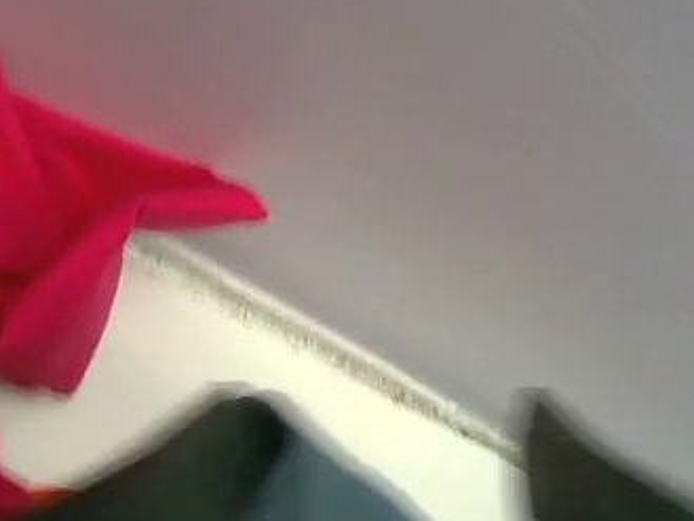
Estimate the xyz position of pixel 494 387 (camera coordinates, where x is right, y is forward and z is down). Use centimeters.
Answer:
(8.8, 48.4, 7.5)

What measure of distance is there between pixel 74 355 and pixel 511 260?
0.190m

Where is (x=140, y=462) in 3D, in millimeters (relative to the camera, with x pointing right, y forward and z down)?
(-27, 108, 26)

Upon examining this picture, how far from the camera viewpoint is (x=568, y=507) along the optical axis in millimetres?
88

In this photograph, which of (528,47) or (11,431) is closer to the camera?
(528,47)

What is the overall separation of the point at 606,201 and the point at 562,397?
0.609ft

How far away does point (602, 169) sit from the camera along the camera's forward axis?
0.311 metres

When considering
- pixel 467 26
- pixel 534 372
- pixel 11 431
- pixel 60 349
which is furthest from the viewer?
pixel 534 372

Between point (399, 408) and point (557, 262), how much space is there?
0.532 ft

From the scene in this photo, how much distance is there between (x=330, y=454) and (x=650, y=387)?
182 mm

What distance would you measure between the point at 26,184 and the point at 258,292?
0.159 metres

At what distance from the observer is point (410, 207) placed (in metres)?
0.360

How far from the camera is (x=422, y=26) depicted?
276mm

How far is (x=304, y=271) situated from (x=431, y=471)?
158 millimetres

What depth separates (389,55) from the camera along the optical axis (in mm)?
290

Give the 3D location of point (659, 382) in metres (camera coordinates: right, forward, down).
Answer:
(0.172, 0.440, 0.067)

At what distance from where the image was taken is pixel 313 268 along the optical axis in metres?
0.419

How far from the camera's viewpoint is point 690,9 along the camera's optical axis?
244 millimetres

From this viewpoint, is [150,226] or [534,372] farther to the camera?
[534,372]

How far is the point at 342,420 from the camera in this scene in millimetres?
459

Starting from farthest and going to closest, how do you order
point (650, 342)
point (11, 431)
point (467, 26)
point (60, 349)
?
1. point (650, 342)
2. point (11, 431)
3. point (60, 349)
4. point (467, 26)

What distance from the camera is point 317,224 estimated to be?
1.266 feet

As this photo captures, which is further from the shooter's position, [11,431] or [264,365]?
[264,365]
